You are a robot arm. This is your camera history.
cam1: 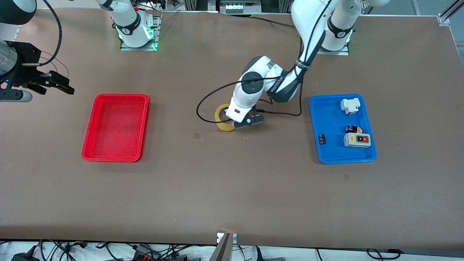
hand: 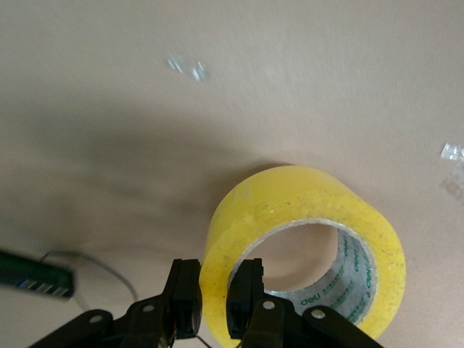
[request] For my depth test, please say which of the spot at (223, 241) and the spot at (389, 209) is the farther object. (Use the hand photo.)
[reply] The spot at (389, 209), I'd say.
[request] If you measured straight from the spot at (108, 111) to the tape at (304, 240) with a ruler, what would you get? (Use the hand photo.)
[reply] Roughly 6.6 inches in a straight line.
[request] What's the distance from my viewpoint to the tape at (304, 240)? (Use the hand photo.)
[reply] Its depth is about 8.5 inches.
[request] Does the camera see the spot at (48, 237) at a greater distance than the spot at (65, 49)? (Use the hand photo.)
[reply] Yes
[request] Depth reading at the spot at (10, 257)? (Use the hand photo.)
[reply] Depth: 7.8 inches.
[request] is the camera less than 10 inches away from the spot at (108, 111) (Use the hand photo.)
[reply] Yes
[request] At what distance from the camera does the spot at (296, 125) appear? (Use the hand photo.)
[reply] About 7.8 inches.
